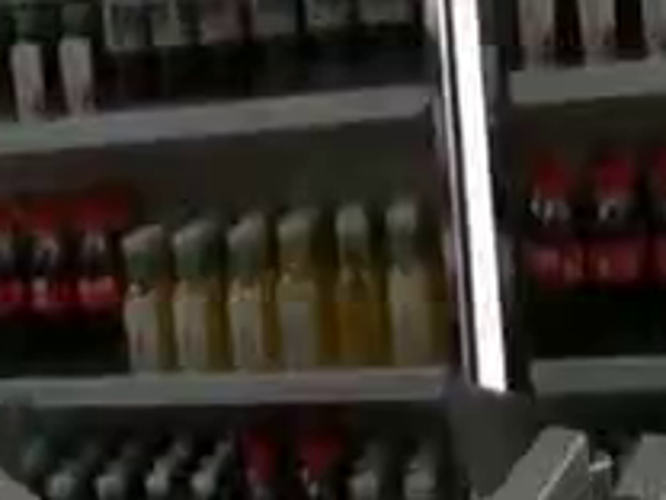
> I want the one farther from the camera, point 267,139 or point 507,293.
point 267,139
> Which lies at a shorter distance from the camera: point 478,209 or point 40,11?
point 478,209
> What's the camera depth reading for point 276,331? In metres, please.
about 1.42 m
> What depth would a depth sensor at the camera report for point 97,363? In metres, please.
about 1.46 m
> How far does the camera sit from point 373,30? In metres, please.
about 1.40 m
